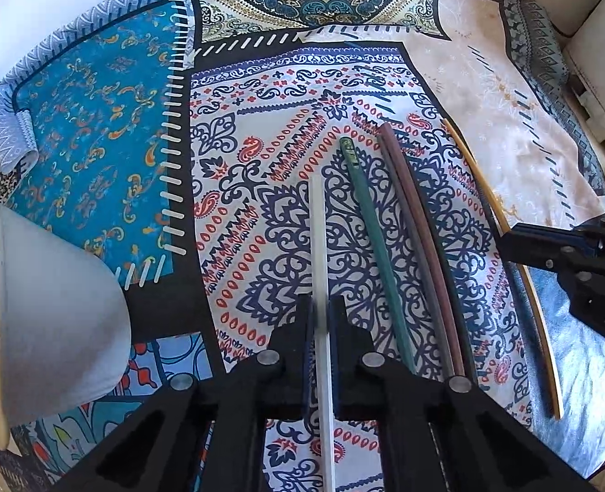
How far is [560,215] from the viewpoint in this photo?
0.151m

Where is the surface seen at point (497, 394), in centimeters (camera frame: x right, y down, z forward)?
(11.3, 9.1, 11.9)

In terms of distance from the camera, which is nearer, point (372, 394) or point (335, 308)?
point (372, 394)

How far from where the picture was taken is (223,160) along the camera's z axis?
0.147 m

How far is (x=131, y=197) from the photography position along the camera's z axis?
139mm

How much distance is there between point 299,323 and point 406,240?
7.6 cm

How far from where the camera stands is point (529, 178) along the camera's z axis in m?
0.156

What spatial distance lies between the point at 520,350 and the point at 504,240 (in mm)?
71

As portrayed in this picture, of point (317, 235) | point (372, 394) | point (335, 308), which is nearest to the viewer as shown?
point (372, 394)

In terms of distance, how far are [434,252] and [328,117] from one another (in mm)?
99

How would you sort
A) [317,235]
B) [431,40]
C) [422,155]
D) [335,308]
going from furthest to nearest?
[431,40], [422,155], [317,235], [335,308]

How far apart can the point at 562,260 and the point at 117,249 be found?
0.232 meters

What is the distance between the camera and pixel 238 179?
144 mm

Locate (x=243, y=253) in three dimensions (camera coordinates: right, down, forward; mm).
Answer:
(-29, 4, 135)

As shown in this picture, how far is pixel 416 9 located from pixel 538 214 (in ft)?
0.767

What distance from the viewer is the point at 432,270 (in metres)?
0.135

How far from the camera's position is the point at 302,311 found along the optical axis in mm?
109

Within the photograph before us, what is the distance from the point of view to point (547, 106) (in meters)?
0.189

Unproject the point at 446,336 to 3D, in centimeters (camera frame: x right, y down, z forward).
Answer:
(7.3, 4.8, 12.6)

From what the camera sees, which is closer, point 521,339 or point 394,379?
point 394,379

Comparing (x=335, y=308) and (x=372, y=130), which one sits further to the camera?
(x=372, y=130)

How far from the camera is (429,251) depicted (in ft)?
0.448

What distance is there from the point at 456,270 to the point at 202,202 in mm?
142
